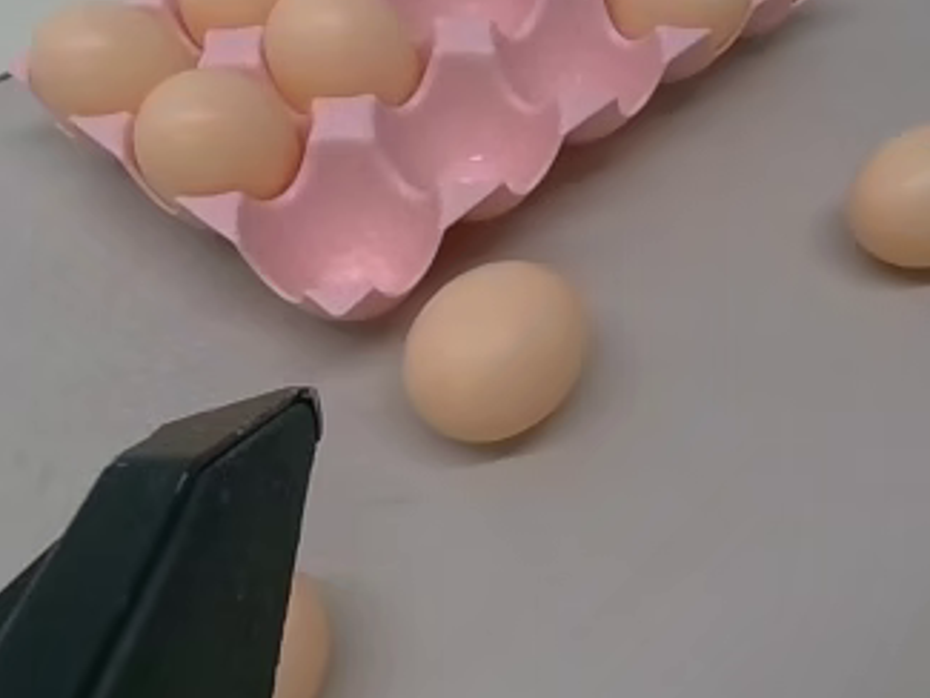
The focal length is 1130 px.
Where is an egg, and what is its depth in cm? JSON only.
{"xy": [496, 350], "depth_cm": 24.3}
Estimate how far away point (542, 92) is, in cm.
31.5
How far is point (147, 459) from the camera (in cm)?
7.7
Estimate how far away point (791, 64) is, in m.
0.37
